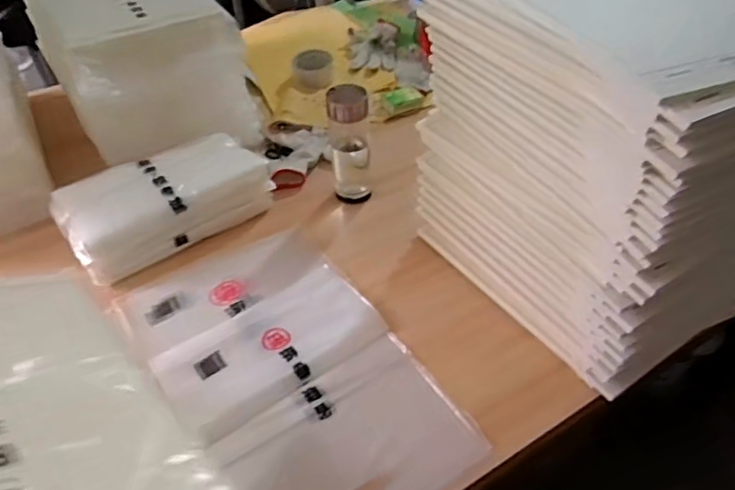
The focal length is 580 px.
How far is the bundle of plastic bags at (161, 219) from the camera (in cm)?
91.9
